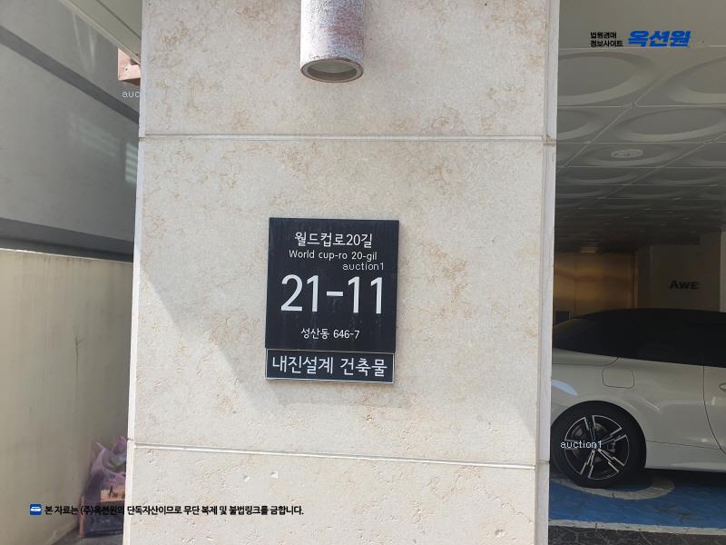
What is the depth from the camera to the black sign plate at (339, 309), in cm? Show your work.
Edge pixels: (331, 219), (331, 381)
True size across the line of sight ≈ 30.8 cm
Apparent size = 381 − 219 = 162 px
Focal length ≈ 550 px
Depth = focal length × true size / apparent size = 550 × 30.8 / 162 = 104.6 cm
